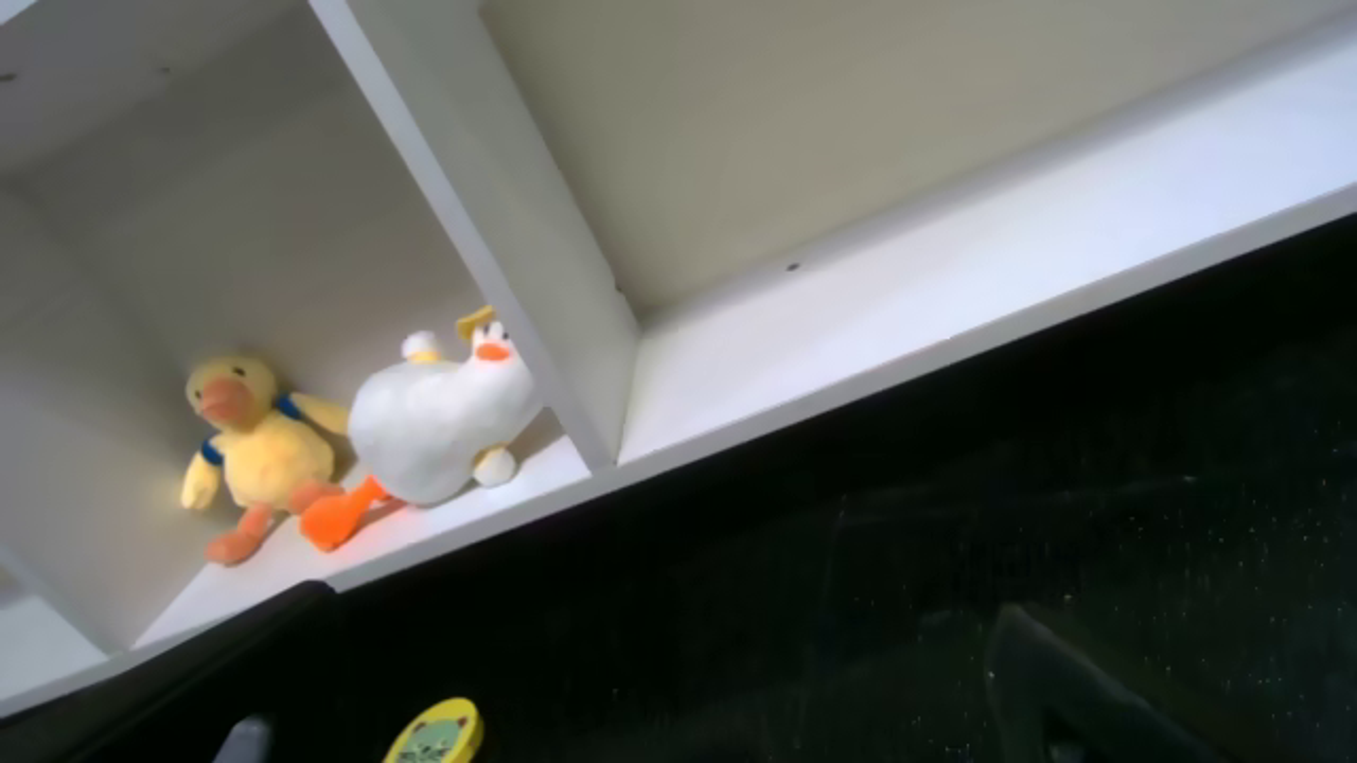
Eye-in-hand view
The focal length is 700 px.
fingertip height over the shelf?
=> approx. 8.5 cm
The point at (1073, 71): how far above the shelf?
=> approx. 3.3 cm
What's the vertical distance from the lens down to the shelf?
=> approx. 15.0 cm
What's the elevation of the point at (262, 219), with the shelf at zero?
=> approx. 16.8 cm
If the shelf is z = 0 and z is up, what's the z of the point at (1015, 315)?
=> approx. 0.0 cm
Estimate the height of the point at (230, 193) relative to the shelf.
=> approx. 18.9 cm
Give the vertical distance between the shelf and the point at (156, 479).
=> approx. 6.0 cm
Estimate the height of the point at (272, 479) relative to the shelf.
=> approx. 2.9 cm
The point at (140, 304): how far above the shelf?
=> approx. 15.6 cm
